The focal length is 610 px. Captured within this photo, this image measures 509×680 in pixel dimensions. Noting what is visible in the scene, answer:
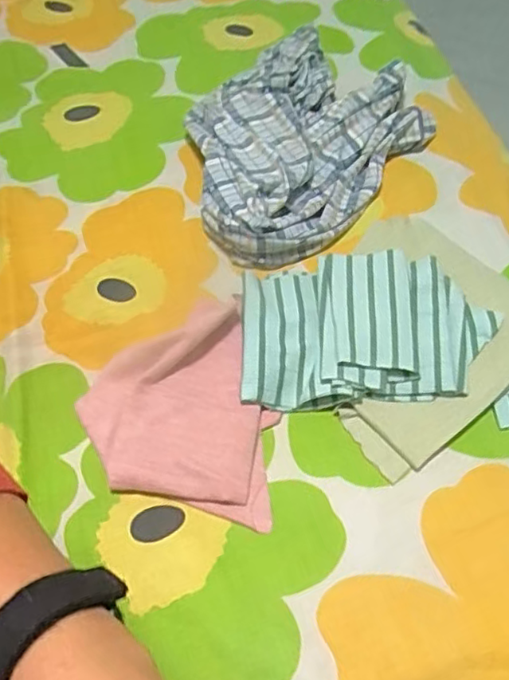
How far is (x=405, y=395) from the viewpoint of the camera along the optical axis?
664 millimetres

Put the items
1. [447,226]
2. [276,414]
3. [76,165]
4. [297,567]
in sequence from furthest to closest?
[76,165] → [447,226] → [276,414] → [297,567]

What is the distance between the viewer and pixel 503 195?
33.18 inches

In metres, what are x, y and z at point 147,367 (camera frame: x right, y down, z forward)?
(-0.116, 0.030, 0.676)

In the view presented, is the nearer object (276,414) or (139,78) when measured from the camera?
(276,414)

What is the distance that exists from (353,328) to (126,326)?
275 mm

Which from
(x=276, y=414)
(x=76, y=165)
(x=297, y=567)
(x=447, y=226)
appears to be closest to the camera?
(x=297, y=567)

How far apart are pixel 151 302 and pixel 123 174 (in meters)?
0.238

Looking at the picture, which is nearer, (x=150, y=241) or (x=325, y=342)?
(x=325, y=342)

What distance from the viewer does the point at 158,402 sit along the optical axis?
662 millimetres

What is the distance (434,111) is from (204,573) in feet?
2.353

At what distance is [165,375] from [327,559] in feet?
0.828

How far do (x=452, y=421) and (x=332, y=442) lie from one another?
0.131m

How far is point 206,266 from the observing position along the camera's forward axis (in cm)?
79.7

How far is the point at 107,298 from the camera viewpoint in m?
0.775

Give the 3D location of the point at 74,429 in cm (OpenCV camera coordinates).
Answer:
(-19.2, 9.5, 66.7)

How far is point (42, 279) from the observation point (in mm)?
786

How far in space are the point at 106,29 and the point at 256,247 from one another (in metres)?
0.667

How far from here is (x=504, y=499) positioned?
616 millimetres

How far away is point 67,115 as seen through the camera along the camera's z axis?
3.117ft

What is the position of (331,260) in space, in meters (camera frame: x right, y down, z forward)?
(0.094, -0.097, 0.741)

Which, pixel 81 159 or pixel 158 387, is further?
pixel 81 159

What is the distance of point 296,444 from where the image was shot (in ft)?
2.148
